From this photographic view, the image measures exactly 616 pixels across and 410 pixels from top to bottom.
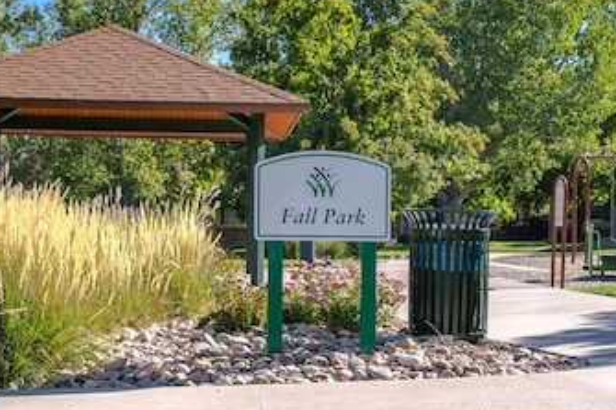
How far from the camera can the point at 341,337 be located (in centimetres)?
847

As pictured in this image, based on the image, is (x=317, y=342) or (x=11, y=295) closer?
(x=11, y=295)

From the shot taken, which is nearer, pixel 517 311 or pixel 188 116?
pixel 517 311

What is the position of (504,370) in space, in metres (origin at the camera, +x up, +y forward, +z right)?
(-1.23, 7.13, 1.46)

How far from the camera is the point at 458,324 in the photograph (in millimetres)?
8320

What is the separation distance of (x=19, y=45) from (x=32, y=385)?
25.2 m

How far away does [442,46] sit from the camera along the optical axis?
84.9 feet

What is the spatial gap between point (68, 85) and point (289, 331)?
5.93 m

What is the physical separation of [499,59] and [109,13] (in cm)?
1128

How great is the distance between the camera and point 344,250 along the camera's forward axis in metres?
22.1

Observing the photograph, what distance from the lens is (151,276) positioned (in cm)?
908

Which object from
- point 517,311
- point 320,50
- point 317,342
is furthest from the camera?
point 320,50

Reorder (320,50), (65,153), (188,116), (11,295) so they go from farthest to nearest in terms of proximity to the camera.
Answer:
(65,153) → (320,50) → (188,116) → (11,295)

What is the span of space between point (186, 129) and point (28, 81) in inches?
153

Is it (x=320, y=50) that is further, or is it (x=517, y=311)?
(x=320, y=50)

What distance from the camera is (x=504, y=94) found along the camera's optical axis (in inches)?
1136

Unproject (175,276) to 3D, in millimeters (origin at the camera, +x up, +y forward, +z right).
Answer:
(-678, 9437, -1247)

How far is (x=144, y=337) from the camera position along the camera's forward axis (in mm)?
8173

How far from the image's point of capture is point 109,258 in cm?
808

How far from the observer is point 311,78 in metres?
22.2

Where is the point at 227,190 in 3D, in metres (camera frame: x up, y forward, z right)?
(0.38, 24.98, -2.04)

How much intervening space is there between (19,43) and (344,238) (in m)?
24.6

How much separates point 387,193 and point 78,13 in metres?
20.9
